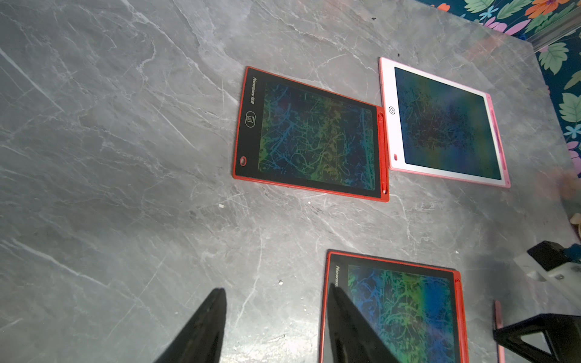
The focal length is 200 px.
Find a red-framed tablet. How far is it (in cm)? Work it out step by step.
Position in the image: (311, 139)
Edges: (308, 189), (324, 90)
Span in the image = √((324 − 308)² + (189 − 90)²) = 100 px
True span ≈ 14.3 cm
Depth = focal length × true span / span in the image = 200 × 14.3 / 100 = 28.6 cm
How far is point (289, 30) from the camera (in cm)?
30.7
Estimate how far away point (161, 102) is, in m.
0.23
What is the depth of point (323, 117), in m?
0.29
